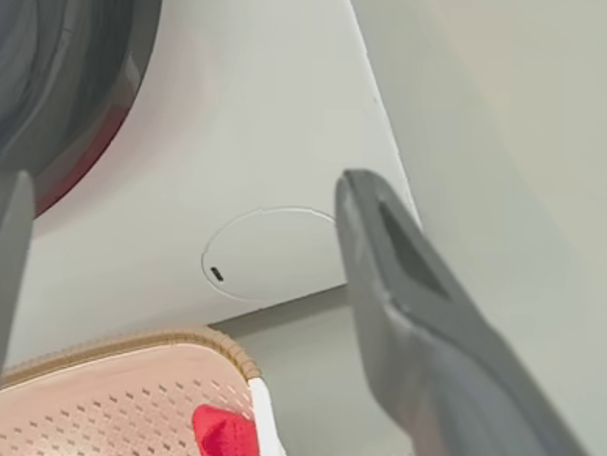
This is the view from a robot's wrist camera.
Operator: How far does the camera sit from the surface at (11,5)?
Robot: 40.5 cm.
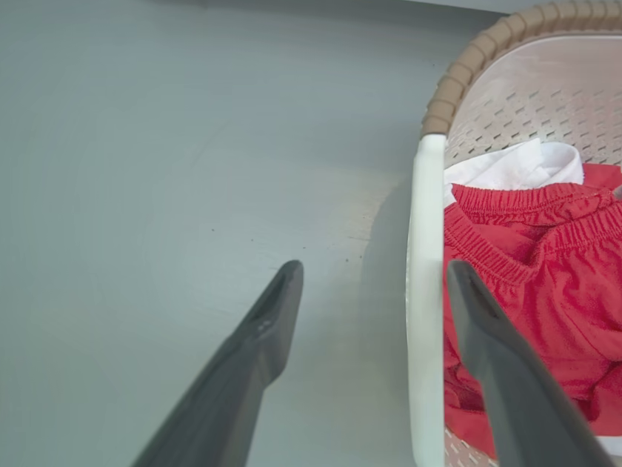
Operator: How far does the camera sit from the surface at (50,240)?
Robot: 28.4 cm.
